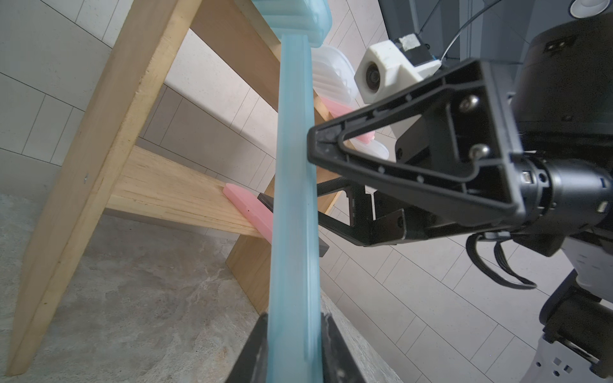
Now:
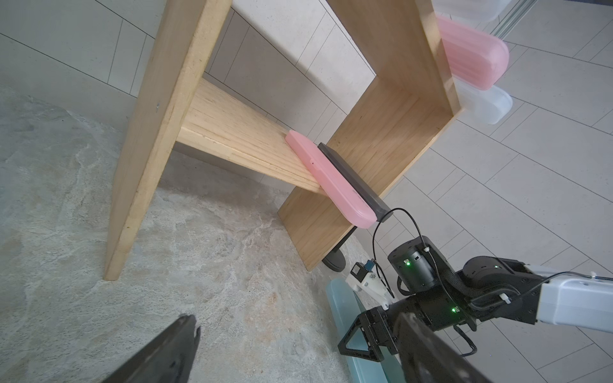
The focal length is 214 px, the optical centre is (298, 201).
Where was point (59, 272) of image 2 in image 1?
out of view
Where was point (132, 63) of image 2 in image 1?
[55, 133]
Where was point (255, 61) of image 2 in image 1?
[191, 124]
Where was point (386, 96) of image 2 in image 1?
hidden
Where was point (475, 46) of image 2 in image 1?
hidden
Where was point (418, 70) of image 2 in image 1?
hidden
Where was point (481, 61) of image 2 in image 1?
hidden
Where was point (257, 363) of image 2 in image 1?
out of view
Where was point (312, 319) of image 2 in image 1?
hidden
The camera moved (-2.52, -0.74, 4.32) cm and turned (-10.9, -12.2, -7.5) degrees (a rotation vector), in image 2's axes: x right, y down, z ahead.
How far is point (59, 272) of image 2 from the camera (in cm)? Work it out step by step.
Match in image 1: out of view, so can't triangulate
Depth by eye ≈ 23.5 cm
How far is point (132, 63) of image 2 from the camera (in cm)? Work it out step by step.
Match in image 1: (55, 133)
Lens distortion: small, but non-square pixels can throw off triangulation
Depth by eye ≈ 42.3 cm
